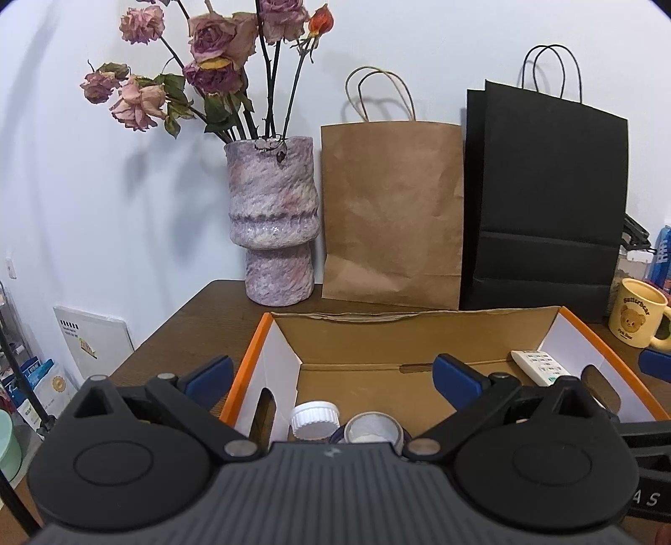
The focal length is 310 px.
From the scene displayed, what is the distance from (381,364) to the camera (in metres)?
0.33

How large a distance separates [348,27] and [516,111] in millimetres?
292

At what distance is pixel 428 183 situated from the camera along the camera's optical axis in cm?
40.5

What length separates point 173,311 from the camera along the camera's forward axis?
659 millimetres

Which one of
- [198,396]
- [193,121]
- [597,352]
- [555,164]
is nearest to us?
[198,396]

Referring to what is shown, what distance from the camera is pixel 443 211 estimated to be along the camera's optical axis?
41.3cm

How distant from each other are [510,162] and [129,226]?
2.413ft

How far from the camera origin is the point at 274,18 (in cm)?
23.7

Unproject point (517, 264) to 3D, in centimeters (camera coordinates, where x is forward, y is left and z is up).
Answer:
(37.6, -25.2, 2.1)

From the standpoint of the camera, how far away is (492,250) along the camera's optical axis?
1.237 ft

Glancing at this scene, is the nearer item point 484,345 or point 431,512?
point 431,512

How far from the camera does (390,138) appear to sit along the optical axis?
401 millimetres

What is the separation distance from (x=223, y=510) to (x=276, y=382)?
0.744 ft

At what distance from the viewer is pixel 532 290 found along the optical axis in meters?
0.38

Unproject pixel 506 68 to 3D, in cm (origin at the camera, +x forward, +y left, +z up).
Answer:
(36.0, -27.8, 34.1)

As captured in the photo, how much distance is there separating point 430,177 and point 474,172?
63 millimetres

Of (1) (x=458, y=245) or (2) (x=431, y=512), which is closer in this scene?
(2) (x=431, y=512)

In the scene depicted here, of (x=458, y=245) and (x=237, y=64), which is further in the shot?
(x=458, y=245)

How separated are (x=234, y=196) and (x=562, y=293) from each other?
0.49 m

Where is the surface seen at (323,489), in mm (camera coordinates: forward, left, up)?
(47, 2, -38)

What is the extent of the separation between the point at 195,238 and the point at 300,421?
0.47m

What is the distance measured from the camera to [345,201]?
45.1 centimetres

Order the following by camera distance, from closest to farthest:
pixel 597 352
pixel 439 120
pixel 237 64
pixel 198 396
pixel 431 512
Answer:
pixel 431 512 < pixel 198 396 < pixel 597 352 < pixel 237 64 < pixel 439 120
